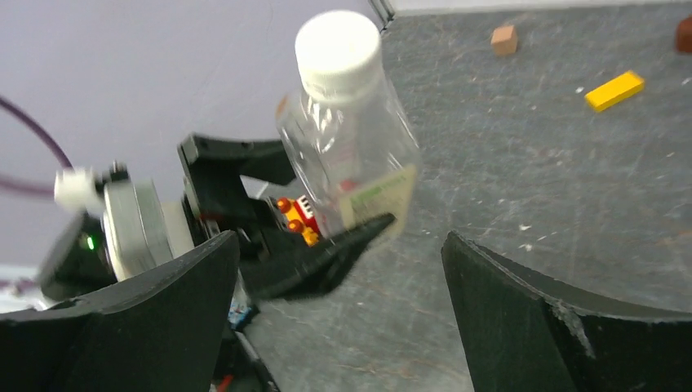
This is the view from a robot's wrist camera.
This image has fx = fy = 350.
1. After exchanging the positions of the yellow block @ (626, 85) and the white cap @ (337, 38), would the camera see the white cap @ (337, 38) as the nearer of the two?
no
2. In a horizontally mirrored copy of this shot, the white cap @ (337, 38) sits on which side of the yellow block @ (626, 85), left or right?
right
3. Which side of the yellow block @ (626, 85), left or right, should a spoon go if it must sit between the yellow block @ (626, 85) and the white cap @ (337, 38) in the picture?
left
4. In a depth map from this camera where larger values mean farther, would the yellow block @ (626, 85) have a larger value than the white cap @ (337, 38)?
yes
